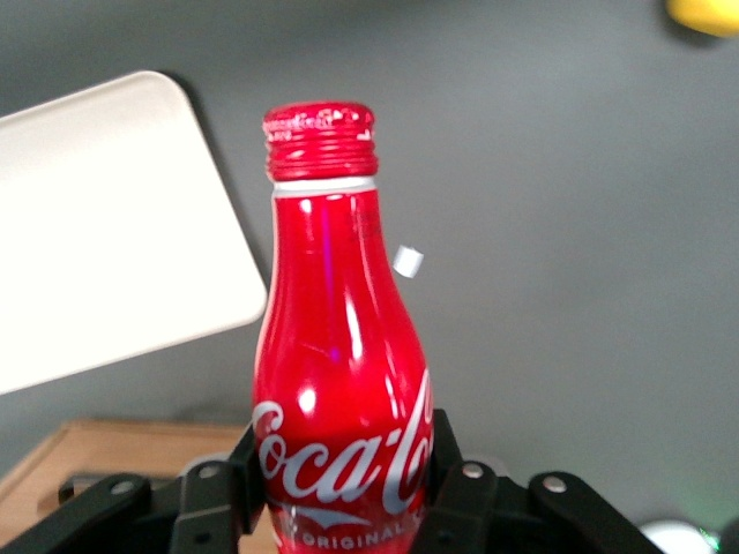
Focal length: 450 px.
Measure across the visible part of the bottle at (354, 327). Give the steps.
Real size ≈ 4.1 cm
Opposite edges: (262, 327), (412, 327)
Size in the image = 412 - 262 = 150 px
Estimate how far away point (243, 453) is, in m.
0.119
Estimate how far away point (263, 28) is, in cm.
40.4
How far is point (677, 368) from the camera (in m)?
0.539
